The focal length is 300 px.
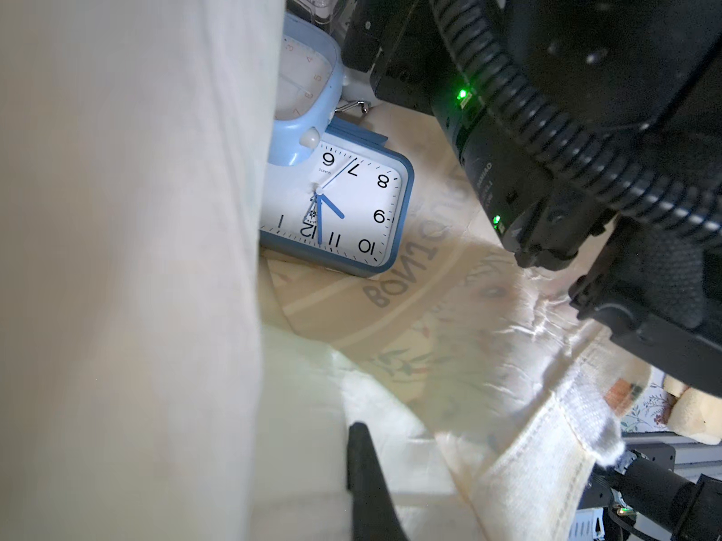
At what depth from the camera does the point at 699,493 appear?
1.192 ft

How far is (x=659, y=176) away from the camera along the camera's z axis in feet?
0.232

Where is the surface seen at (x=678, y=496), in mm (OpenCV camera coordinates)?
(374, 249, 370)

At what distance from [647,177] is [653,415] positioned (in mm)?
545

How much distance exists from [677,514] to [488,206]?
19.43 inches

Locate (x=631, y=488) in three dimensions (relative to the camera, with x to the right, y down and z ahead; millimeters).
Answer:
(343, 259, 396)

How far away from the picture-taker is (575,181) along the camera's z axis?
74mm

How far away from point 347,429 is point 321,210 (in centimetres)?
13.6

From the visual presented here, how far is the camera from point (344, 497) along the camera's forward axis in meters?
0.069

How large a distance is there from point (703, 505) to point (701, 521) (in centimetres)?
1.7

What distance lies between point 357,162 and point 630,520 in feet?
1.769

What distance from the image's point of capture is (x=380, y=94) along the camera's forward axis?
0.147 metres

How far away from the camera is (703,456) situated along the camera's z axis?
0.438m

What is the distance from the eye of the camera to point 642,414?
0.431 meters

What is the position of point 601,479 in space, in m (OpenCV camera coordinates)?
(0.300, 0.246, 0.389)

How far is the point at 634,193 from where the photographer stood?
71 millimetres

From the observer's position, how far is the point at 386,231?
8.31 inches
